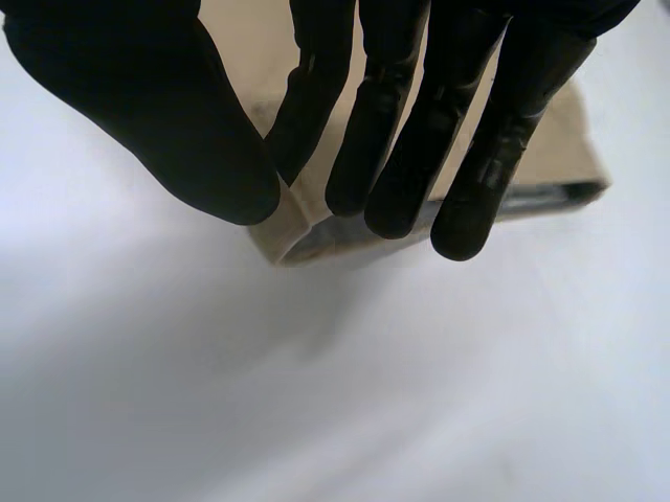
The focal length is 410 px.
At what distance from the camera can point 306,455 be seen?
208 millimetres

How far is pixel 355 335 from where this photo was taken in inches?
9.32

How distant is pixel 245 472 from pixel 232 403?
0.107ft

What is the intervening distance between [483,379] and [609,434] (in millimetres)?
114

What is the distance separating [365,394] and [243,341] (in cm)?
7.4

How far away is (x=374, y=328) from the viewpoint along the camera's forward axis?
0.242 m

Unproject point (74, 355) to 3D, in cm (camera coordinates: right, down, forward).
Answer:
(-11.8, 4.9, 18.8)

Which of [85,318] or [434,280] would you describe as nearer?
[85,318]

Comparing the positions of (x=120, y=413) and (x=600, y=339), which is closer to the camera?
(x=120, y=413)

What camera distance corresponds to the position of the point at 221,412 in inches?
7.90

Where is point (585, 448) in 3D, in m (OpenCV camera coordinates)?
(0.171, 0.135, 0.275)

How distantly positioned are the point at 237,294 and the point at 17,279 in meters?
0.101

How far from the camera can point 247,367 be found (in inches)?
8.31

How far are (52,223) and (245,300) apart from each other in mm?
102

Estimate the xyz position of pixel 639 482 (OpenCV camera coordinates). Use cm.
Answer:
(21.4, 16.3, 28.4)

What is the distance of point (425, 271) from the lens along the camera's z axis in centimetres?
27.0

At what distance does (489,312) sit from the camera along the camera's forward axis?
0.912 feet

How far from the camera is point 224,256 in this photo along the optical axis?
0.224 m

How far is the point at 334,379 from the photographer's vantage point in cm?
22.4

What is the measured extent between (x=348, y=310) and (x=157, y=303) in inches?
4.05
